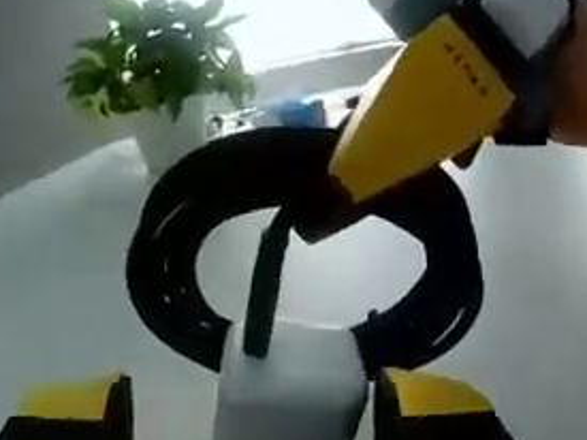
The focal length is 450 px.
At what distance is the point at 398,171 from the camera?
0.109 m

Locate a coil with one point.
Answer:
[161,261]

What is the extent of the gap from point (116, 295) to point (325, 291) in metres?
0.170

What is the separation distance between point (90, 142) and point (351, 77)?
1.344 m

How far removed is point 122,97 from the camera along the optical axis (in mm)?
784

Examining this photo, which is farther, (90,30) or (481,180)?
(90,30)

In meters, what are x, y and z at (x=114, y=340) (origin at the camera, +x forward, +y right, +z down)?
(0.276, -0.116, 0.083)

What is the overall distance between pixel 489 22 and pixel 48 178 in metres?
1.226

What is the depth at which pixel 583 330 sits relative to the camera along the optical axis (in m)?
0.189

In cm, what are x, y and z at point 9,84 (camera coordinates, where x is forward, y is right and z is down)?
(196.3, -149.6, -69.2)

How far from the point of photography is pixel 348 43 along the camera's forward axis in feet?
6.748

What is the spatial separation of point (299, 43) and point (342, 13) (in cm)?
25.9

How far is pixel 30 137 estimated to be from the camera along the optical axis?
207.2 cm

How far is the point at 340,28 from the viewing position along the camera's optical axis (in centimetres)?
203.4

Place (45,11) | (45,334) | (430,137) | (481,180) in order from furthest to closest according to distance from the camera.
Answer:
(45,11), (481,180), (45,334), (430,137)

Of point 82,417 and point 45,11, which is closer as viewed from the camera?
point 82,417

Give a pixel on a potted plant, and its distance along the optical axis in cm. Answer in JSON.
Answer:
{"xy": [159, 58], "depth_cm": 72.0}

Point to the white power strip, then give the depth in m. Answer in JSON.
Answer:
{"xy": [287, 436], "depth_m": 0.102}

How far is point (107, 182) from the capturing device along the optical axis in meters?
0.821

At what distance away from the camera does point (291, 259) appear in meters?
0.351
